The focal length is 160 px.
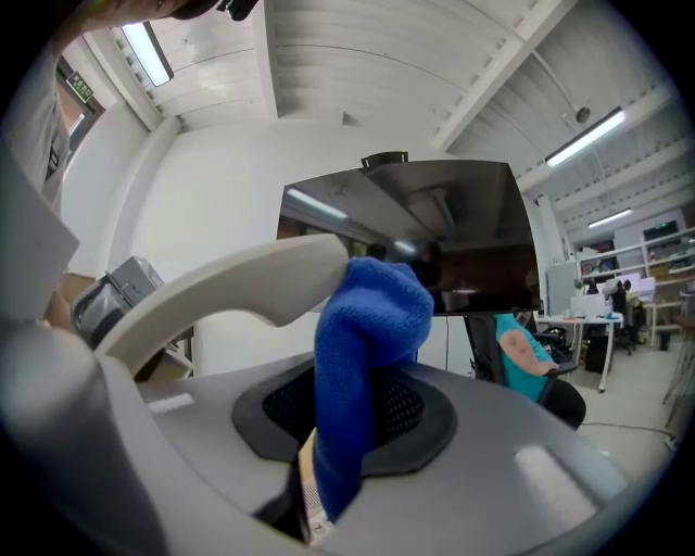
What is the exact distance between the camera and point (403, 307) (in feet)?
0.269

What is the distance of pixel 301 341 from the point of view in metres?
0.991

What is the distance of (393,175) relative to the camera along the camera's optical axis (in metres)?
0.680

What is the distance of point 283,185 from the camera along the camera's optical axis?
117.3 cm

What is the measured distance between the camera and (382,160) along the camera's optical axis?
30.52 inches

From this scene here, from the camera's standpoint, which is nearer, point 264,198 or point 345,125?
point 264,198

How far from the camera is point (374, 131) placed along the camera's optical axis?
1393mm

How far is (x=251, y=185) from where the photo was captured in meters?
1.134

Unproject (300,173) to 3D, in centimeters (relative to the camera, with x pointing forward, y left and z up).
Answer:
(121.1, 40.1, 83.0)

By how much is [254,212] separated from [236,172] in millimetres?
492

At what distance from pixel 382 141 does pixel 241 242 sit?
162.5 cm

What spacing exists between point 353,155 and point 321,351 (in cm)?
166.3

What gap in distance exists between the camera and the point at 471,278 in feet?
1.754

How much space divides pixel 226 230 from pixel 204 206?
36.2 centimetres

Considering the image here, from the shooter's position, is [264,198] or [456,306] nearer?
[456,306]

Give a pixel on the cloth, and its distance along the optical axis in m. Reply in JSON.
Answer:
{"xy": [365, 364], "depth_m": 0.083}

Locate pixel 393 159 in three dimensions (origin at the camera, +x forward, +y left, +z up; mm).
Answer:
(760, -243, 612)

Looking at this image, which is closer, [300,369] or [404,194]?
[300,369]

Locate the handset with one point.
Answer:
(222, 291)
